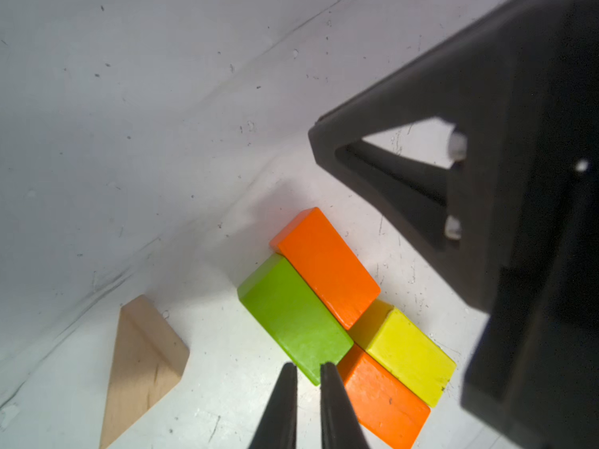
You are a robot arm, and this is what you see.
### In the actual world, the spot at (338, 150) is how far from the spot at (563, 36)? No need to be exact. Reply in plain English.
About 3 inches, straight-line.

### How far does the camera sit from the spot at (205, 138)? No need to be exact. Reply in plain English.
The spot at (205, 138) sits about 6 inches away.

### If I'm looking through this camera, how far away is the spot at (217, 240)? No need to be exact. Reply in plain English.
Roughly 6 inches.

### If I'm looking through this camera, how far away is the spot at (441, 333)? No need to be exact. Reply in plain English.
8 inches or so.

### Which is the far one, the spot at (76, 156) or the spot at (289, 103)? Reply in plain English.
the spot at (289, 103)

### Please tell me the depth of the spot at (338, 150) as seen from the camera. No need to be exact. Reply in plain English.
4 inches or so.

